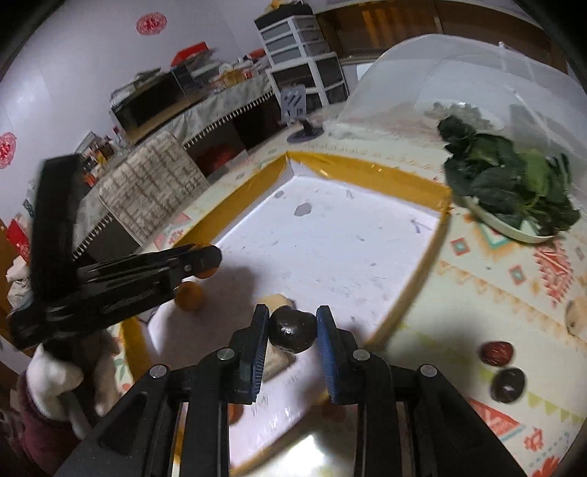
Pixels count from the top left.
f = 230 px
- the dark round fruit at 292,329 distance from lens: 108 millimetres
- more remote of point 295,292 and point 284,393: point 295,292
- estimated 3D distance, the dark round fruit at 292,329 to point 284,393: 75 millimetres
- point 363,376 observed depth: 68 millimetres
